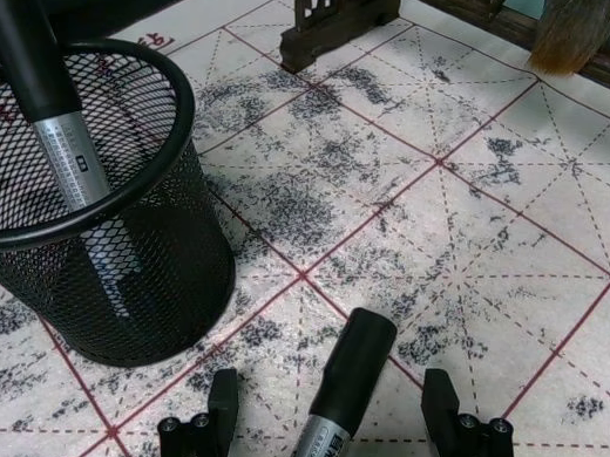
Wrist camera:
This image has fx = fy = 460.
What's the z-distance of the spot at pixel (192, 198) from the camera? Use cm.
The distance between the lens and the spot at pixel (192, 198) is 15.5cm.
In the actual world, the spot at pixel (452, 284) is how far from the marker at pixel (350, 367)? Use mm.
A string stretched from the spot at pixel (452, 284) to the marker at pixel (350, 367) would measure 66mm.
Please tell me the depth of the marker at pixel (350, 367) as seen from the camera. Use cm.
Relative to the camera, the marker at pixel (350, 367) sits at a depth of 16.8cm.
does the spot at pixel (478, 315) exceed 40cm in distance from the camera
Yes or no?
No.
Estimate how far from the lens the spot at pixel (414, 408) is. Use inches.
The spot at pixel (414, 408) is at a depth of 6.9in.
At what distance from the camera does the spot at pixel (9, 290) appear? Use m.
The spot at pixel (9, 290) is at a depth of 0.141m.
